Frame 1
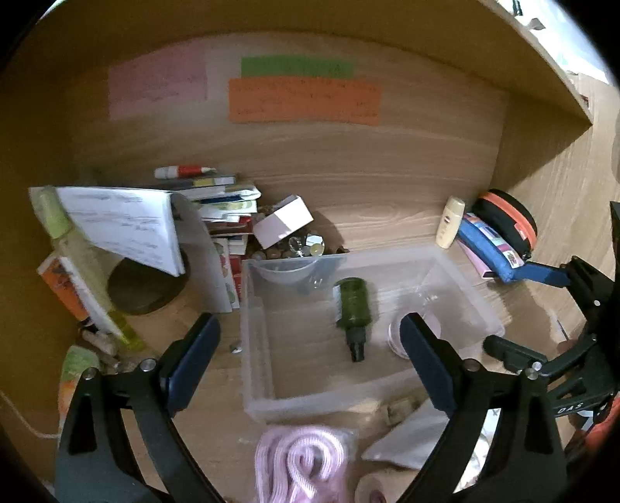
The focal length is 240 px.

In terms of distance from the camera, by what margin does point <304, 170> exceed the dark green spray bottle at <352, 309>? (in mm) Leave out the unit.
73
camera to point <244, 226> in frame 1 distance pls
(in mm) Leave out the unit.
241
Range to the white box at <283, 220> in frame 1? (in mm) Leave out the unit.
281
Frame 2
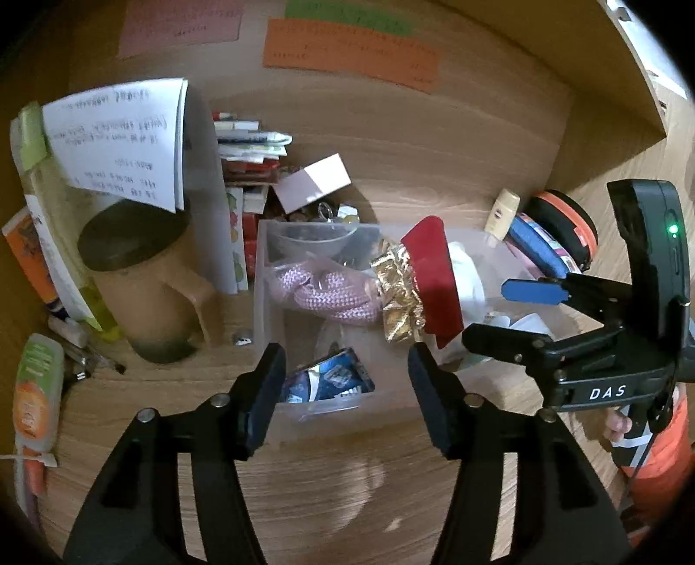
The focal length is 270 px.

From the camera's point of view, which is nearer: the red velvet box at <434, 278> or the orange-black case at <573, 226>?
red velvet box
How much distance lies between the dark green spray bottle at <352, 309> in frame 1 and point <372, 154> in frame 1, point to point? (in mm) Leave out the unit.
229
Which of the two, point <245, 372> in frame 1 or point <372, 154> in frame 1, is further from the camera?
point <372, 154> in frame 1
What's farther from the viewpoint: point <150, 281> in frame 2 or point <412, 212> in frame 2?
point <412, 212> in frame 2
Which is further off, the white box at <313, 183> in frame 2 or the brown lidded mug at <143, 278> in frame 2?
white box
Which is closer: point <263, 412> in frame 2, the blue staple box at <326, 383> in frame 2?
point <263, 412> in frame 2
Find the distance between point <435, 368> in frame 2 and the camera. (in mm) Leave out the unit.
95
